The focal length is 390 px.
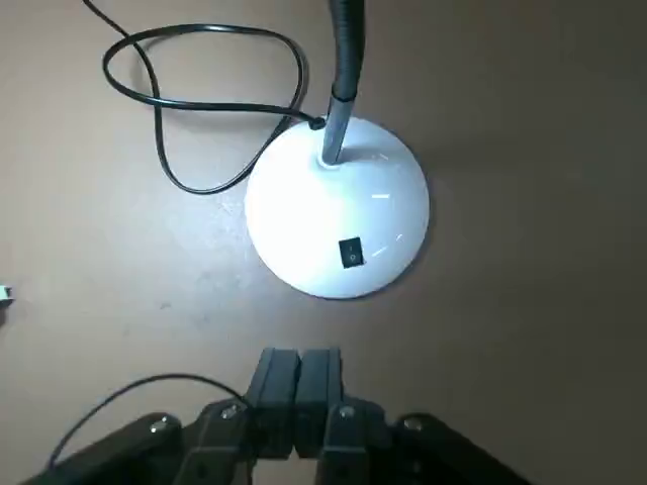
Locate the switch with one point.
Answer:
(350, 253)

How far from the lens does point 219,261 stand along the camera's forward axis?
30.0cm

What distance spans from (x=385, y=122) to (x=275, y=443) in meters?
0.258

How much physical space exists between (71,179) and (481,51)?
0.340 metres

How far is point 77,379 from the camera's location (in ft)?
0.957

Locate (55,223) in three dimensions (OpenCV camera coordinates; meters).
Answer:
(-0.208, -0.018, 0.297)

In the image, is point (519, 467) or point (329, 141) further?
point (519, 467)

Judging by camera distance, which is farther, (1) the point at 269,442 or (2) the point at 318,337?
(2) the point at 318,337

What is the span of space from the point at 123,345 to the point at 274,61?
0.249 m

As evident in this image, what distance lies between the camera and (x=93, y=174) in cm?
29.9

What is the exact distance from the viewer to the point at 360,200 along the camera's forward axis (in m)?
0.293

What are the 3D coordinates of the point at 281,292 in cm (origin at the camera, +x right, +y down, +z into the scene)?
(-3.4, 3.5, 30.0)

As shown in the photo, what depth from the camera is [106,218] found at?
0.298 metres

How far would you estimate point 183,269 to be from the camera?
0.980ft

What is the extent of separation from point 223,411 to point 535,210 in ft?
0.960

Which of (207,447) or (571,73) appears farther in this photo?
(571,73)

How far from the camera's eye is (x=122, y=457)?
8.5cm

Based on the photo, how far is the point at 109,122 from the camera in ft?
0.990
